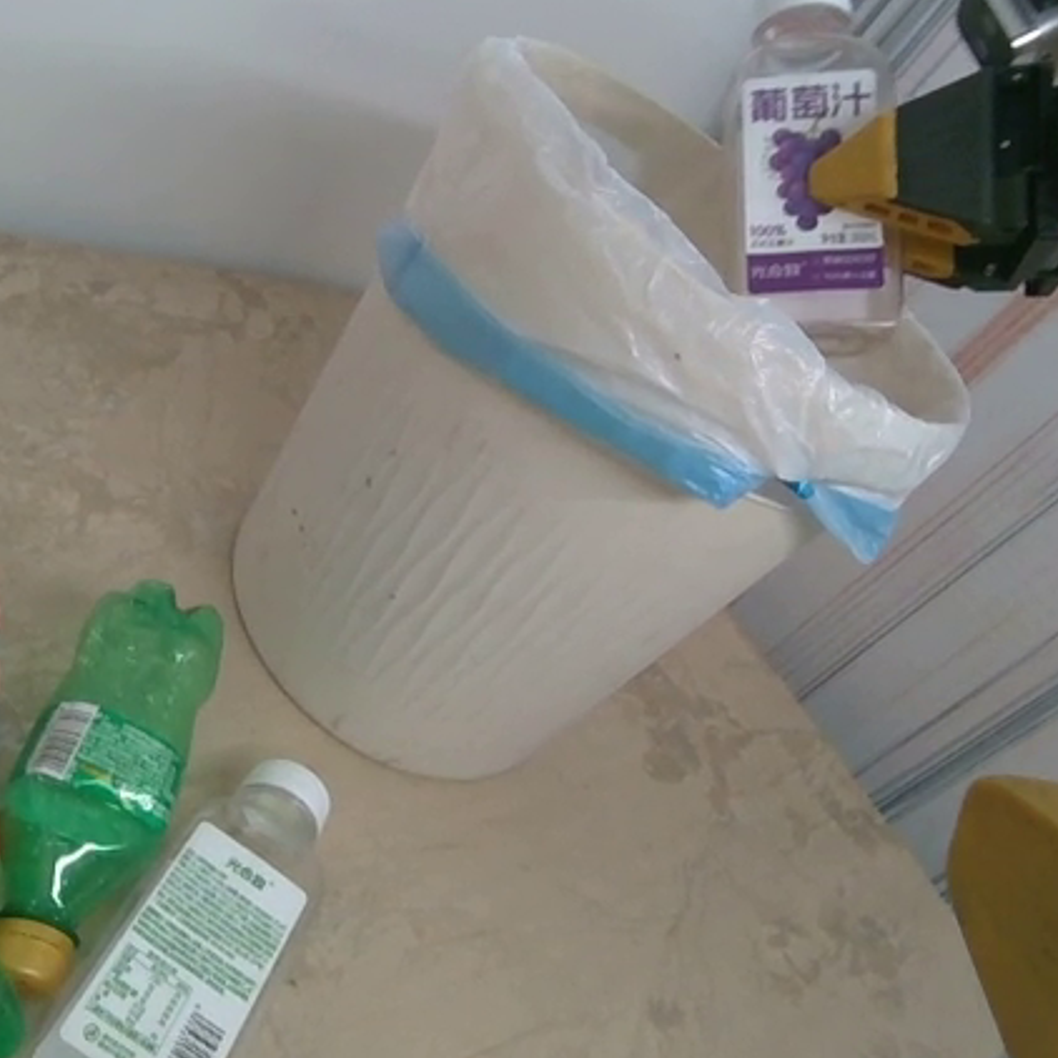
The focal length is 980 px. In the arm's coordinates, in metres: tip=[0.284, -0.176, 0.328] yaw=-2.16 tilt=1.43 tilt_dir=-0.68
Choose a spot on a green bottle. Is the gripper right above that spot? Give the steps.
Green bottle: at (86, 811)
Where the gripper would land: below the image
Error right in the image ≈ 0.003 m
Error up in the image ≈ 0.159 m
Image right, in the arm's axes = (cos(yaw), sin(yaw)) = (cos(-2.16), sin(-2.16)) = (-0.556, -0.831)
Image up, in the arm's axes = (-sin(yaw), cos(yaw)) = (0.831, -0.556)
Move = error right × image right + error up × image up = 0.003 × (-0.556, -0.831) + 0.159 × (0.831, -0.556) = (0.130, -0.091) m
New position = tip + move = (0.284, -0.176) + (0.130, -0.091) = (0.414, -0.267) m
Length of the move = √(0.130² + (-0.091)²) = 0.159 m
Lined up (within 0.02 m)? 0.159 ≥ 0.02, so no
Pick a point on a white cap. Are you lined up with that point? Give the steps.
White cap: at (292, 778)
Where the gripper would land: below the image
Error right in the image ≈ 0.081 m
Error up in the image ≈ 0.208 m
Image right, in the arm's axes = (cos(yaw), sin(yaw)) = (cos(-2.16), sin(-2.16)) = (-0.556, -0.831)
Image up, in the arm's axes = (-sin(yaw), cos(yaw)) = (0.831, -0.556)
Move = error right × image right + error up × image up = 0.081 × (-0.556, -0.831) + 0.208 × (0.831, -0.556) = (0.128, -0.183) m
New position = tip + move = (0.284, -0.176) + (0.128, -0.183) = (0.412, -0.359) m
Length of the move = √(0.128² + (-0.183)²) = 0.223 m
Lined up (within 0.02 m)? 0.223 ≥ 0.02, so no
